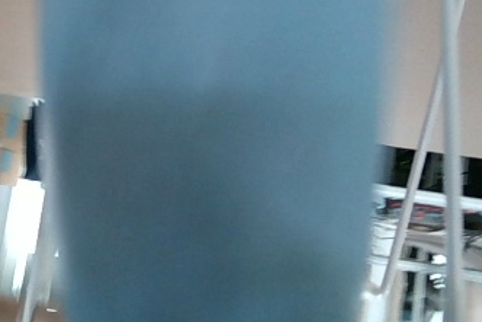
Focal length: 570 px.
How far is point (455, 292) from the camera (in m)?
0.204
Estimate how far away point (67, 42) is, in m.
0.108
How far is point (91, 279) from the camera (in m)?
0.115
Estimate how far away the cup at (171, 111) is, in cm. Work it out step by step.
True size ≈ 6.5 cm
Endpoints: (44, 111), (380, 111)
Size in the image = 380 - 44 = 336 px
Depth = focal length × true size / size in the image = 570 × 6.5 / 336 = 11.0 cm
